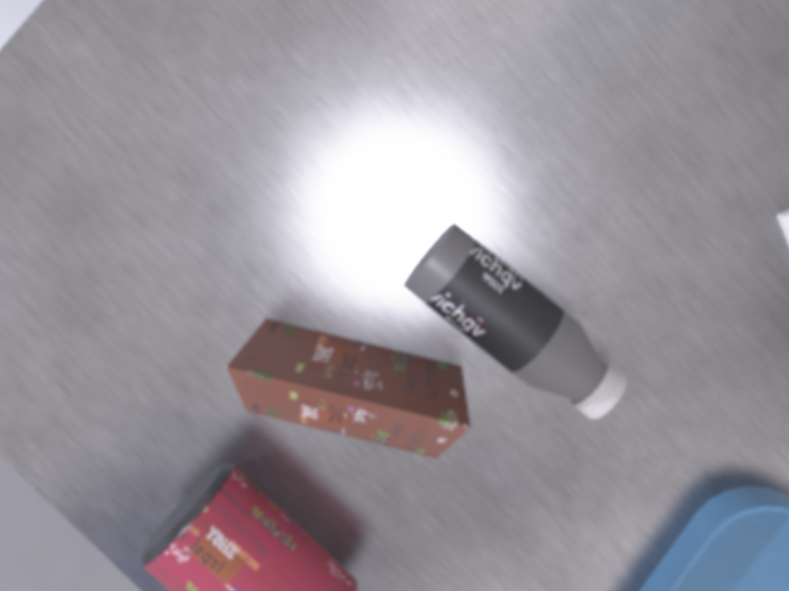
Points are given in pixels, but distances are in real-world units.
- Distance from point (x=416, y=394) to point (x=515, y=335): 6.2 cm
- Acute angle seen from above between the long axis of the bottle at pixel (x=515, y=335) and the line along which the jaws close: 40°
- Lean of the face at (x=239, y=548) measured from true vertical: 52°
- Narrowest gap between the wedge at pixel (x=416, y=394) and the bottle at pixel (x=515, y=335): 1.9 cm
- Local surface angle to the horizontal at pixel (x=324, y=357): 90°
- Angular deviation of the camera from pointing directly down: 12°
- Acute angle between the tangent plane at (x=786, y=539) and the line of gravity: 90°
